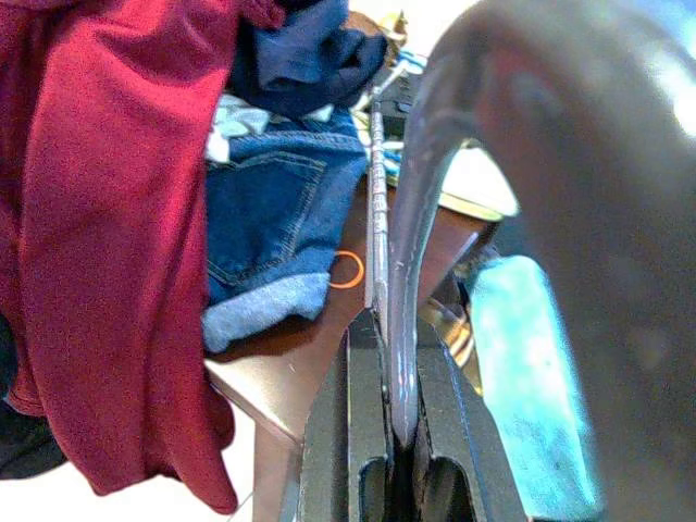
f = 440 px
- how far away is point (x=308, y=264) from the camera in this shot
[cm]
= 34.3
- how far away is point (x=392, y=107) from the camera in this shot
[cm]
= 46.5
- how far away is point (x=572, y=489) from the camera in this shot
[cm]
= 37.4
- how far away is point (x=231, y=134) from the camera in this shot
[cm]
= 31.7
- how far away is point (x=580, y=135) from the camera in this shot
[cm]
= 4.4
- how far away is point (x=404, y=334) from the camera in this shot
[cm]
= 7.3
